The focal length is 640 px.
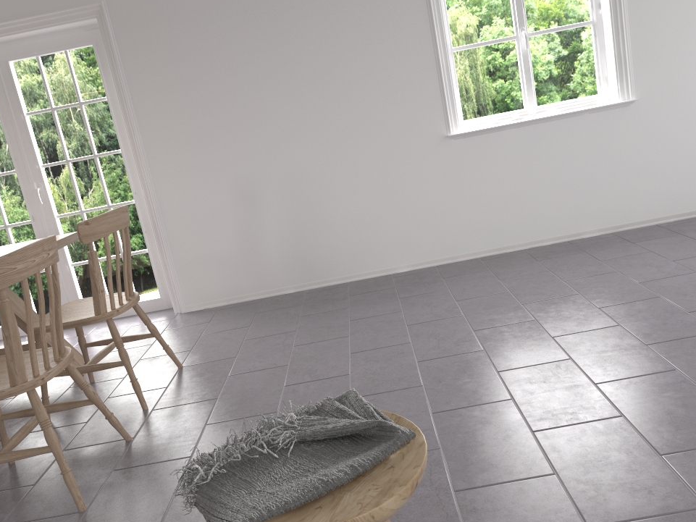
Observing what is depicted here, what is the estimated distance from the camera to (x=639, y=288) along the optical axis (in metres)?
3.23

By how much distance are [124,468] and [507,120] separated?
3255mm

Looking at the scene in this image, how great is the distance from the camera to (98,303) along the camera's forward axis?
291 cm

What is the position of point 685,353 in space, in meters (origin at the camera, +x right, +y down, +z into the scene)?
(1.29, 0.35, 2.45)

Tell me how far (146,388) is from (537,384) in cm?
189

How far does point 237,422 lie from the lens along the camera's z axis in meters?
2.62

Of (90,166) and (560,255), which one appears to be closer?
(560,255)

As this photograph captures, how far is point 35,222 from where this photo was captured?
456 centimetres

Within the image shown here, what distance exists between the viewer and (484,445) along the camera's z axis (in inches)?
82.5

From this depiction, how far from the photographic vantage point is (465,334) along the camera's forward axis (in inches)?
121

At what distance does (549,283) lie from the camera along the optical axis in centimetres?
358

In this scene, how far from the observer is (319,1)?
13.3ft

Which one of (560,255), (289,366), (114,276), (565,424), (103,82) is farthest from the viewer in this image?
(114,276)

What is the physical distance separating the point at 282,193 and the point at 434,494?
2.77m

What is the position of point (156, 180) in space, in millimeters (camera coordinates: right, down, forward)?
(-1276, -537, 4298)

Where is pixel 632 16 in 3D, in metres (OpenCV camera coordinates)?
(1.81, -1.56, 4.07)

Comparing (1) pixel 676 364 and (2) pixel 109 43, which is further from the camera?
(2) pixel 109 43

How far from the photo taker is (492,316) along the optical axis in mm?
3250

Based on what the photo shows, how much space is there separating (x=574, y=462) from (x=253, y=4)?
333cm

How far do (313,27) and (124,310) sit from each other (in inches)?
86.1

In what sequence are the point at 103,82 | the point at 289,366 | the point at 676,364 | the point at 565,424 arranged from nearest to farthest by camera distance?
the point at 565,424 → the point at 676,364 → the point at 289,366 → the point at 103,82

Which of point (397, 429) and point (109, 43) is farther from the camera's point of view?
point (109, 43)

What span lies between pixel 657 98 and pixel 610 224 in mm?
863
